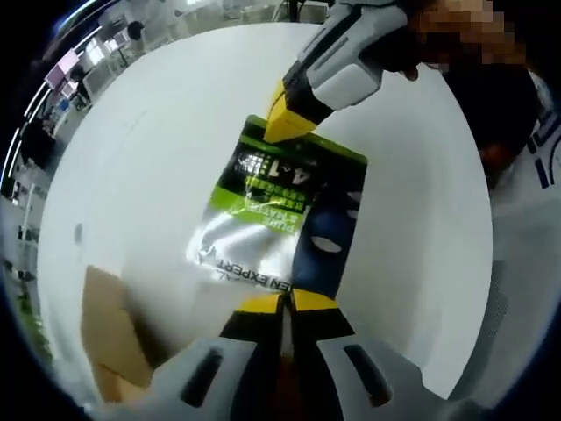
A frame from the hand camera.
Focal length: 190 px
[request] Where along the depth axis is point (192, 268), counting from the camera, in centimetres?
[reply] around 13.7 centimetres
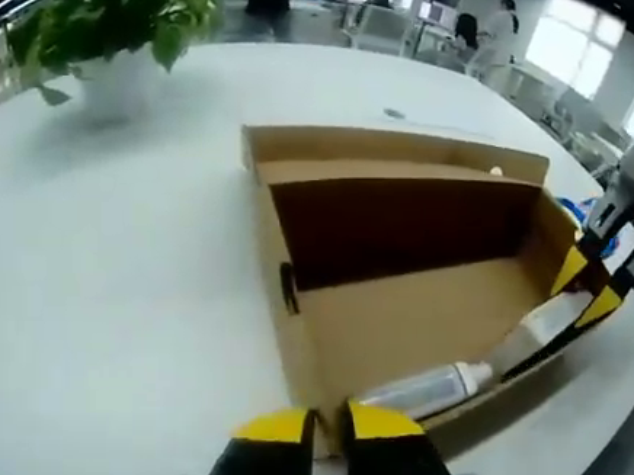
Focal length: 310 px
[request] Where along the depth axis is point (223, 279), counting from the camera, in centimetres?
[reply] around 23.8 centimetres
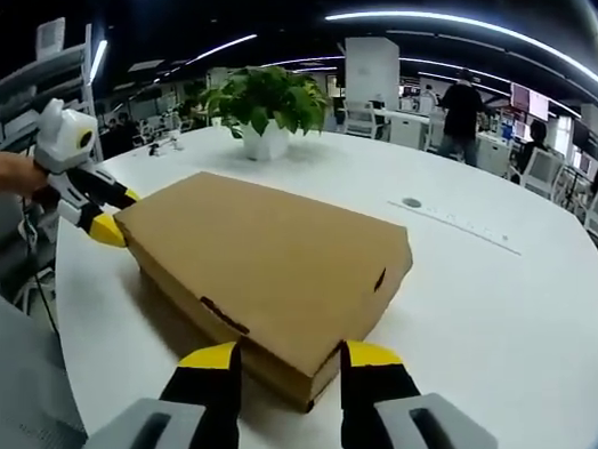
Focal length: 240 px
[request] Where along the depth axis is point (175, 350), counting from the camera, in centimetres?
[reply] around 18.6 centimetres
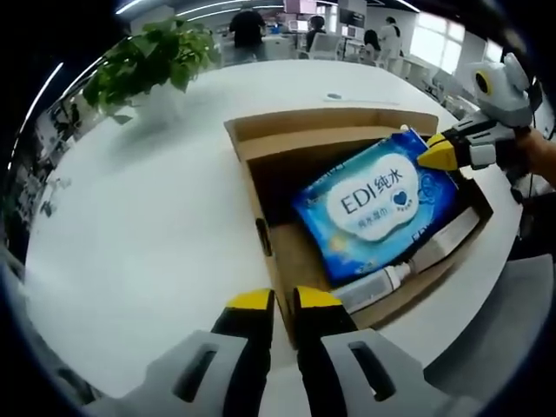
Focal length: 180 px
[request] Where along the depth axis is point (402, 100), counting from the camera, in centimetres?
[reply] around 49.4 centimetres
